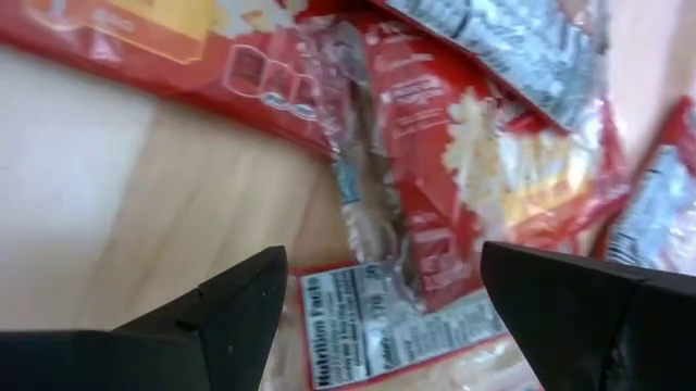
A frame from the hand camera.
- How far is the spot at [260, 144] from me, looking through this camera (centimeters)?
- 12.4 cm
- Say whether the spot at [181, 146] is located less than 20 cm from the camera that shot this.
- yep
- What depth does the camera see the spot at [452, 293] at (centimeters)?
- 13.3 cm
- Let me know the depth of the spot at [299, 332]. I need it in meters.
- 0.126 m
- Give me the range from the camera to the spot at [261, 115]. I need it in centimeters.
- 11.5 cm
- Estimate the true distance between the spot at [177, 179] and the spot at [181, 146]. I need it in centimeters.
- 1.1 cm
